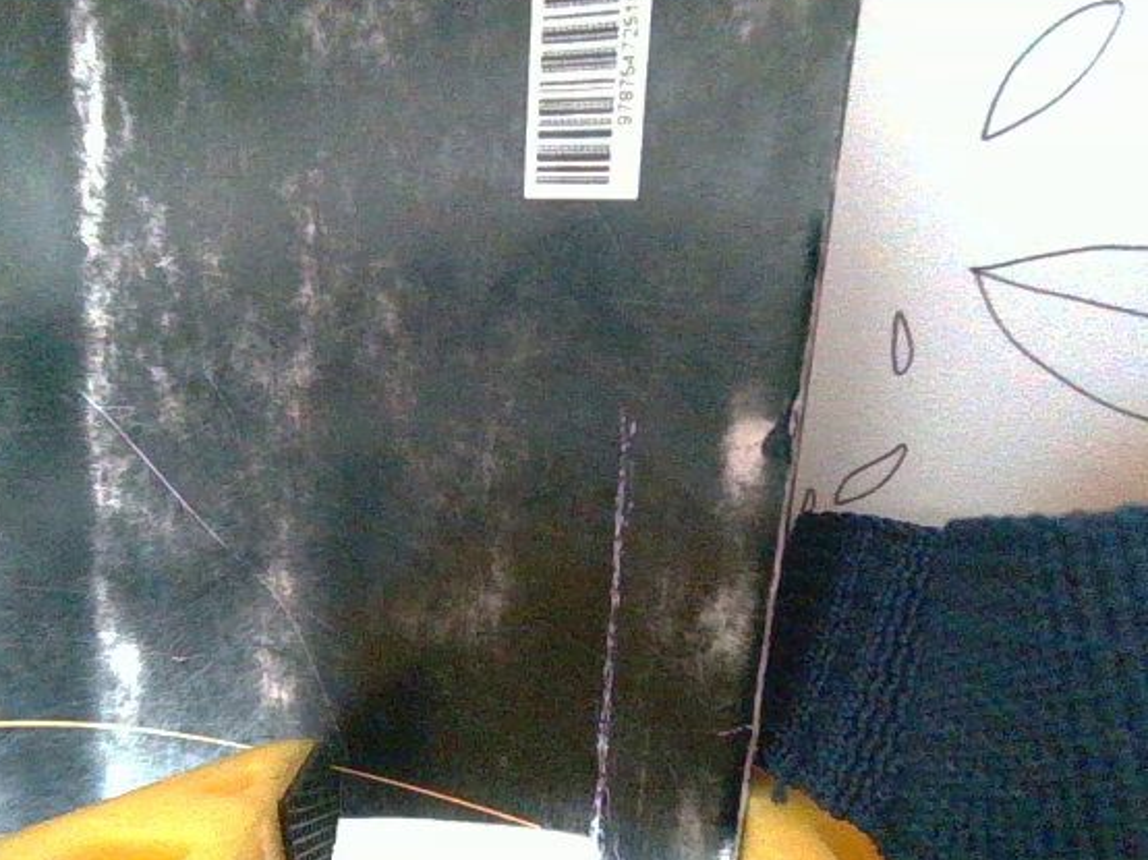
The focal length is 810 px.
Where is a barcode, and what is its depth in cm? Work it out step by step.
Pixel: (585, 73)
Edges: (530, 82), (646, 87)
Span in pixels = √((646 - 530)² + (87 - 82)²) = 116 px
Real span ≈ 1.0 cm
Distance from the camera = focal length × real span / span in pixels = 810 × 1.0 / 116 = 7.0 cm
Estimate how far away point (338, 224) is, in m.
0.080
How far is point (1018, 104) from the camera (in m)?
0.067
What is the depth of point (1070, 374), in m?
0.070
